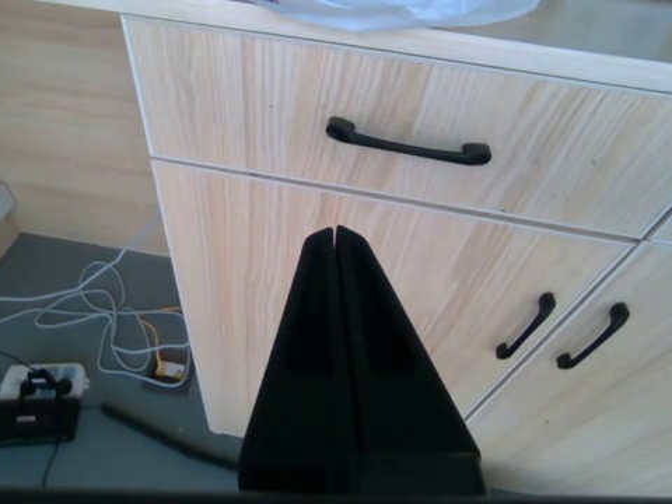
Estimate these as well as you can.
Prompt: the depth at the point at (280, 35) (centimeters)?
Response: 31.2 centimeters.

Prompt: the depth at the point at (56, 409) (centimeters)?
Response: 98.0 centimeters.

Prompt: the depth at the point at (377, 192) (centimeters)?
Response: 39.8 centimeters.

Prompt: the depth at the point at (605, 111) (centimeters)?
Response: 31.9 centimeters.

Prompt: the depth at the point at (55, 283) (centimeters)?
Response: 119.6 centimeters.

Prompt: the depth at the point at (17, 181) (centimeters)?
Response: 113.2 centimeters.

